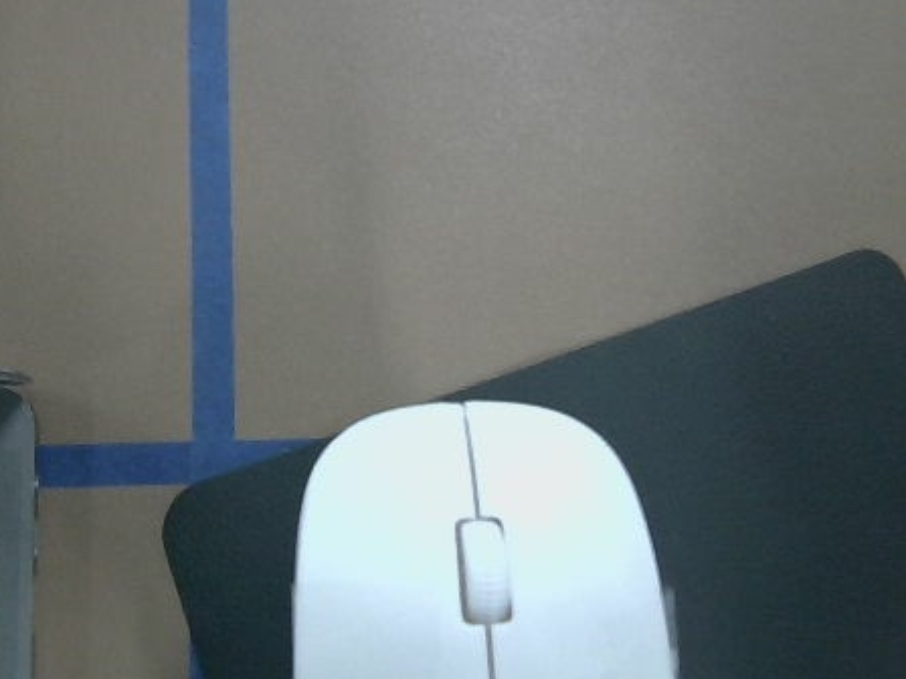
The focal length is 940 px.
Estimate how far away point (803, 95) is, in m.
0.268
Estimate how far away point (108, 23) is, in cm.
24.1
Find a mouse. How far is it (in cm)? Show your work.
Pixel: (484, 643)
Edges: (294, 593), (662, 593)
Size in pixels = 662 - 294 = 368 px
Physical size ≈ 5.2 cm
Depth = focal length × physical size / size in pixels = 940 × 5.2 / 368 = 13.3 cm
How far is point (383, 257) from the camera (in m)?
0.240
